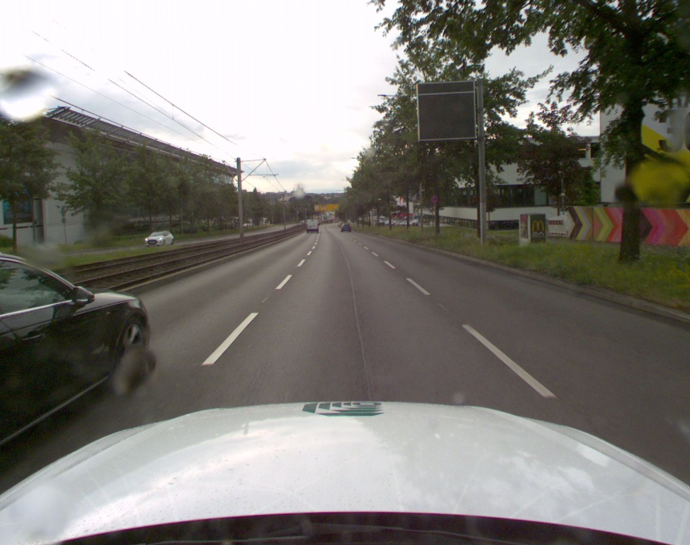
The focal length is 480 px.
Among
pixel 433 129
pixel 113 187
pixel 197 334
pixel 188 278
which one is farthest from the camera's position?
pixel 113 187

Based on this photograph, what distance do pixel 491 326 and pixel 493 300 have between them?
2.38 meters

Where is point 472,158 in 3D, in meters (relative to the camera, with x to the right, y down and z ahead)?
(6.00, -5.35, 22.60)

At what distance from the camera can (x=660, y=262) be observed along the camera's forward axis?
10.9m

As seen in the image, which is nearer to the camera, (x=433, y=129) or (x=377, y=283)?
(x=377, y=283)

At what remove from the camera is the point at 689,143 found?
64.6 feet

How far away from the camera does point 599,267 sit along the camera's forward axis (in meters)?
11.5

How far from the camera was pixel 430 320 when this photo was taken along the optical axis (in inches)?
298

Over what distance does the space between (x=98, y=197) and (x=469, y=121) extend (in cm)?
3979

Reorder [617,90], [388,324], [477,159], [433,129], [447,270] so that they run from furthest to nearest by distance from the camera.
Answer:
[477,159]
[433,129]
[447,270]
[617,90]
[388,324]

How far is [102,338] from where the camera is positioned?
4122 mm

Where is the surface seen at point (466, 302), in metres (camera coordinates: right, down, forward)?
(2.25, 0.53, 9.14)

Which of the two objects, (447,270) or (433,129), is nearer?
(447,270)

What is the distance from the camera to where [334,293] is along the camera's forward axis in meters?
10.4

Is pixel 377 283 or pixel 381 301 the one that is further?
pixel 377 283

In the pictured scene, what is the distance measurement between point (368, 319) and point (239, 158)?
1442 inches

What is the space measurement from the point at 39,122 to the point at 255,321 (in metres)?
37.7

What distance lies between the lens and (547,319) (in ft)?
24.8

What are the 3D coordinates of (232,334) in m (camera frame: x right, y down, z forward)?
(-1.57, 0.83, 6.76)

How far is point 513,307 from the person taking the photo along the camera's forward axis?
8.59 metres

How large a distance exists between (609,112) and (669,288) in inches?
208

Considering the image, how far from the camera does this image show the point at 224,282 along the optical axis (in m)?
12.4

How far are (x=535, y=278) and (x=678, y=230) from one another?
339 inches
